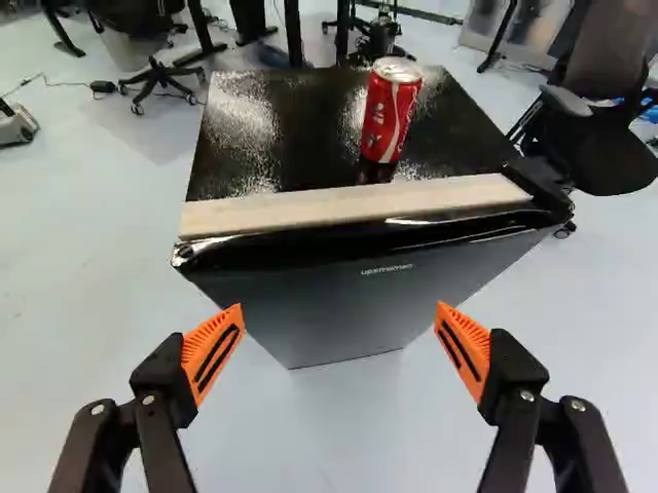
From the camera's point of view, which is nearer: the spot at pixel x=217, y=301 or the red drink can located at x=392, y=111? The nearer to the camera, of the spot at pixel x=217, y=301 and the red drink can located at x=392, y=111, is the red drink can located at x=392, y=111.
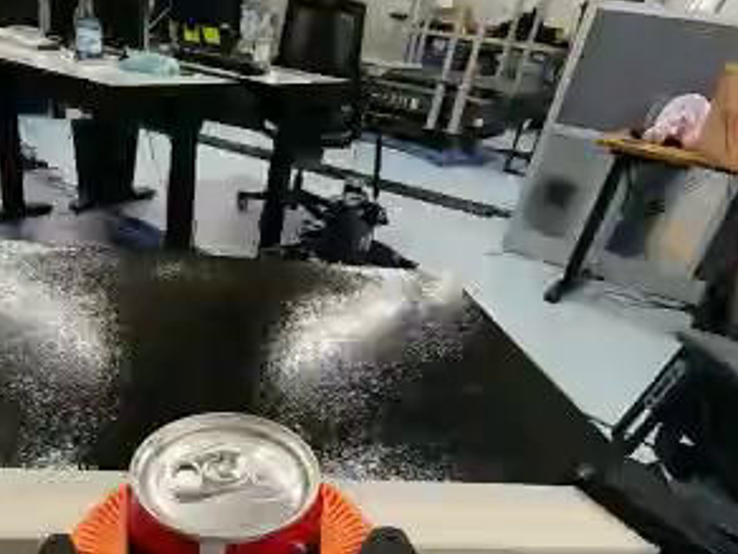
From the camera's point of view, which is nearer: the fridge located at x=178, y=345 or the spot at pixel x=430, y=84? The nearer to the camera, of the fridge located at x=178, y=345 and the spot at pixel x=430, y=84, is the fridge located at x=178, y=345.
